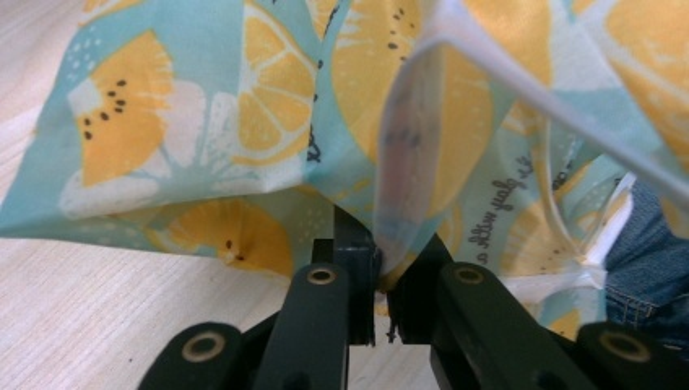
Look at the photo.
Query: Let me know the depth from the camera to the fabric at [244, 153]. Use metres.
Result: 0.090 m or so.
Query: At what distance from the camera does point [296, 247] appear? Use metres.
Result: That's 0.110 m.
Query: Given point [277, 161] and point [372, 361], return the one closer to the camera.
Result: Pretty sure it's point [277, 161].
